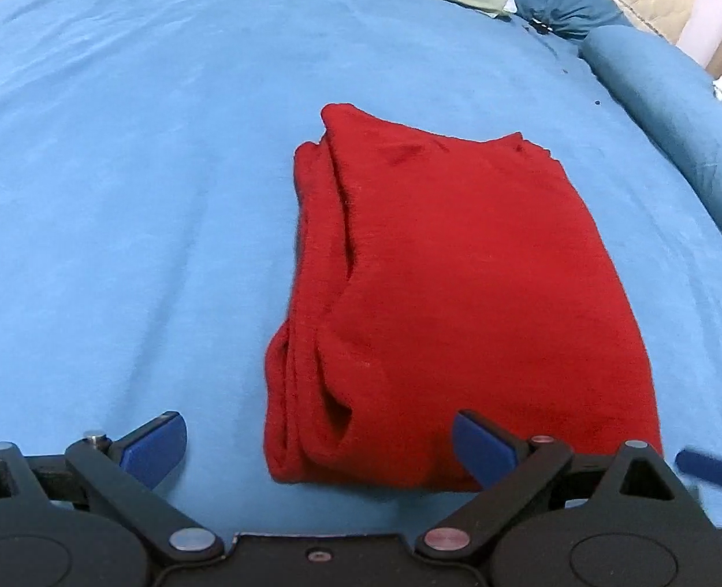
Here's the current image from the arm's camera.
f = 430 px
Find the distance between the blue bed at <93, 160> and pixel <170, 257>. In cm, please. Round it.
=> About 10 cm, straight-line.
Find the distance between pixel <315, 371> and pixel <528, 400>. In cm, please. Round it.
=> About 8 cm, straight-line.
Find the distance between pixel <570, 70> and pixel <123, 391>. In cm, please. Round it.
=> About 105 cm, straight-line.
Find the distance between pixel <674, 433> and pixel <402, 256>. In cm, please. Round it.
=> About 24 cm, straight-line.
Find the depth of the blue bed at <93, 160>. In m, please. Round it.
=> The blue bed at <93, 160> sits about 0.22 m away.
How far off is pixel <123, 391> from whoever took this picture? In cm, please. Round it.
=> Estimated at 15 cm.
